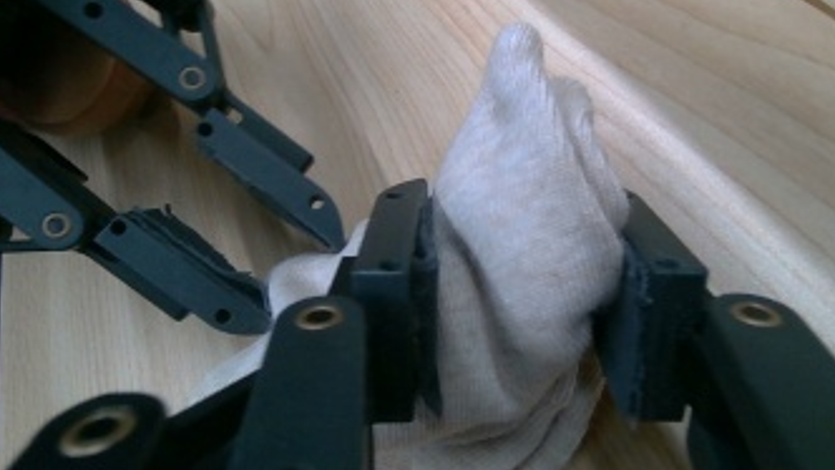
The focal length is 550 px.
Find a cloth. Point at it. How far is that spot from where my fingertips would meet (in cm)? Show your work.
Where the fingertips would meet: at (500, 220), depth ≈ 11.2 cm
Cloth: at (529, 227), depth ≈ 7.7 cm
Forward = object depth − fingertip depth = 7.7 − 11.2 = -3.5 cm
Right of the fingertips ≈ 0.1 cm
Down from the fingertips ≈ -0.1 cm
Straight-line distance = √(forward² + right² + down²) = √((-3.5)² + 0.1² + (-0.1)²) = 3.5 cm
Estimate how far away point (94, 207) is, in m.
0.113
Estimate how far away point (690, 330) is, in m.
0.069
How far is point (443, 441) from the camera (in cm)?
8.5
